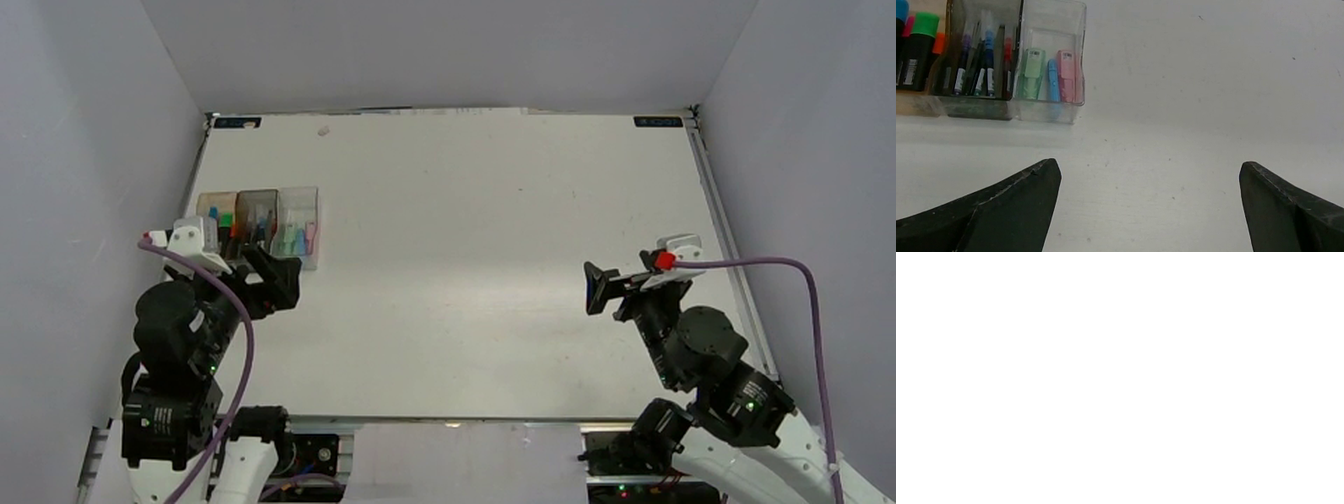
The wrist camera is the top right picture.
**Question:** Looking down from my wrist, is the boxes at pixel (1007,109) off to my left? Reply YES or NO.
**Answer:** YES

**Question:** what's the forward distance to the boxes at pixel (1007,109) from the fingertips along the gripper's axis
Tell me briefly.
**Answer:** 18.4 cm from the fingertips.

